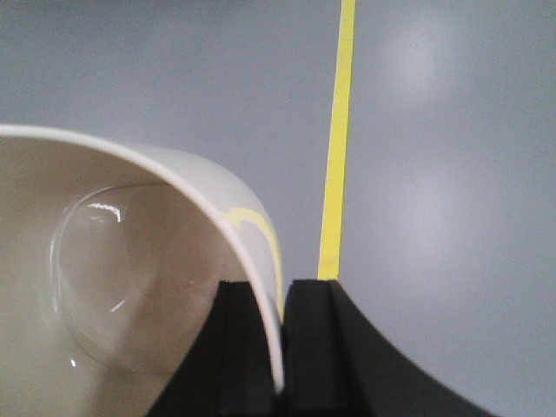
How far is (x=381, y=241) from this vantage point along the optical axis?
118.9 centimetres

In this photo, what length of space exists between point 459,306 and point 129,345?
3.945ft

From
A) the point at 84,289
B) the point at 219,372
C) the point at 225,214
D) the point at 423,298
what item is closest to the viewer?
the point at 219,372

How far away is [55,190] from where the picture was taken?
0.156 m

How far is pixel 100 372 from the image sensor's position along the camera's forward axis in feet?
0.619

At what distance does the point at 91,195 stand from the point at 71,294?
0.049m

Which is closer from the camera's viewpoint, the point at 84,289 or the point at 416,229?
the point at 84,289

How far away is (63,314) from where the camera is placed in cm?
18.8

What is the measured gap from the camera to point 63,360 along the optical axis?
0.187 m

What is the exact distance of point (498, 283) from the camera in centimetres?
118.4

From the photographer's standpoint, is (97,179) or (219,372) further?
(97,179)

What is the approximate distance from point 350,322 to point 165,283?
116 mm

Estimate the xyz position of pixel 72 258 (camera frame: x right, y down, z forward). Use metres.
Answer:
(-0.085, 0.027, 0.181)

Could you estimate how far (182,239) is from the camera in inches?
7.41

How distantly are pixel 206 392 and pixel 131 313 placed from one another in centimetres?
13.0

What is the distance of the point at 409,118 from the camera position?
1412mm

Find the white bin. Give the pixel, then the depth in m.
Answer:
(114,261), 0.189 m

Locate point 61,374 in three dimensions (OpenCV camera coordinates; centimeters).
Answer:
(-9.2, 7.7, 18.4)
